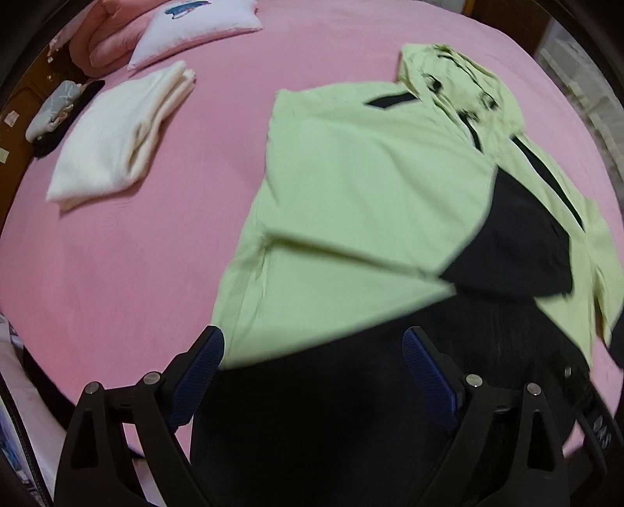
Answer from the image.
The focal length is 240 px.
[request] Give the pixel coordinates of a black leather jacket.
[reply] No black leather jacket visible.
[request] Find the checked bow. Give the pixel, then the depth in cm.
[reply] Not in view.
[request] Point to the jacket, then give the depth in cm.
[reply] x=351, y=203, 22.9 cm
